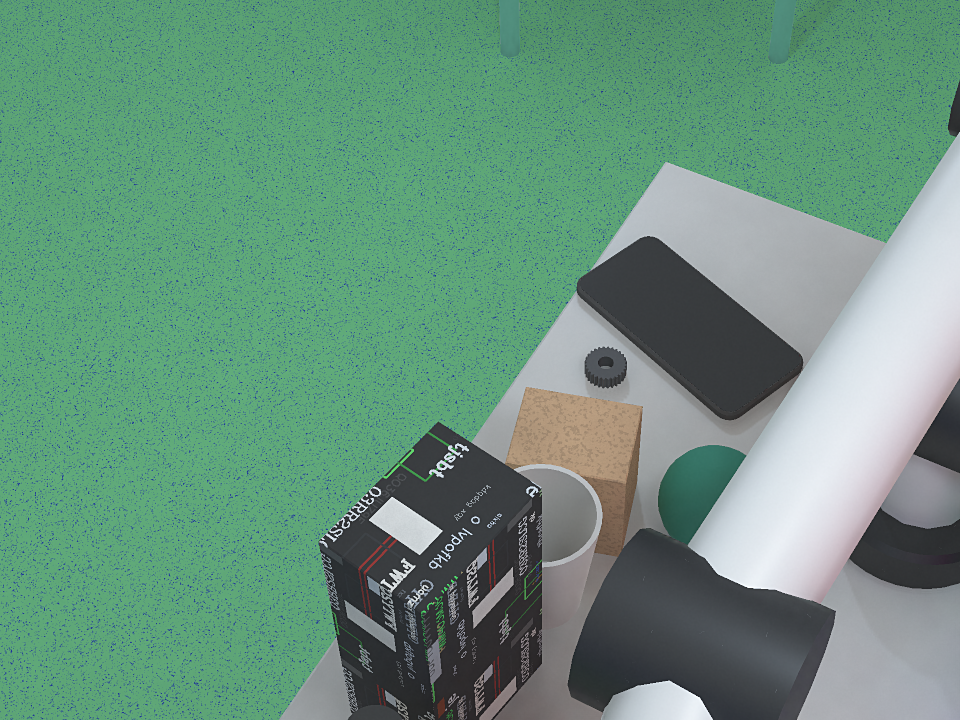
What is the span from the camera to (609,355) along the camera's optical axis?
112.8cm

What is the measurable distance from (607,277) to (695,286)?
0.060 meters

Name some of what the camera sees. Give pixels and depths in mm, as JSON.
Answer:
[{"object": "gear", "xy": [605, 360], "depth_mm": 1130}, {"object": "phone", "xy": [690, 327], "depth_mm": 1142}]

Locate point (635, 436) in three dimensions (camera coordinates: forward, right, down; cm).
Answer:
(100.0, 9.0, 4.4)

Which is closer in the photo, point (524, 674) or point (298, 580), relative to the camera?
point (524, 674)

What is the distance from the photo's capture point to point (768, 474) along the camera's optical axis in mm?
758

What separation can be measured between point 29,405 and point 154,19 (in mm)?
710

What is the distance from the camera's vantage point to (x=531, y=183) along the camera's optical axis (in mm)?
2299

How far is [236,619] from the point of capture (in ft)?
6.227

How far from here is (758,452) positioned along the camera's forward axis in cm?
77.2

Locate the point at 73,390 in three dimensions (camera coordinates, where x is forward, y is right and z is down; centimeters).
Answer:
(210.4, -49.7, 3.7)

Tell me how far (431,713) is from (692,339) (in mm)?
352

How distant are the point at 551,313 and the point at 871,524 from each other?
116.5 cm

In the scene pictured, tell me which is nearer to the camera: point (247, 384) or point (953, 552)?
point (953, 552)

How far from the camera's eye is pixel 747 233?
3.950 feet

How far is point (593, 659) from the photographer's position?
72.8 centimetres

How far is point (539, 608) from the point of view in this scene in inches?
37.25

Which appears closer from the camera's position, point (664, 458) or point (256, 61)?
point (664, 458)
